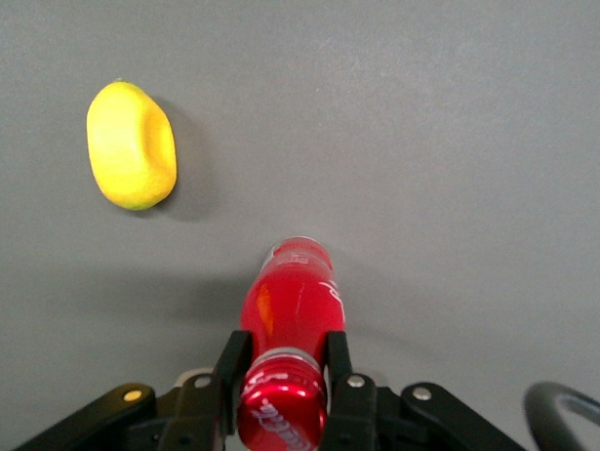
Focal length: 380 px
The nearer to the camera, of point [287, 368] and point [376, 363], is point [287, 368].
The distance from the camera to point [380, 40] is 26.7cm.
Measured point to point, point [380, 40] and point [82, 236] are 26.3cm apart.
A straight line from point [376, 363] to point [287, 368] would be 20.9cm long.
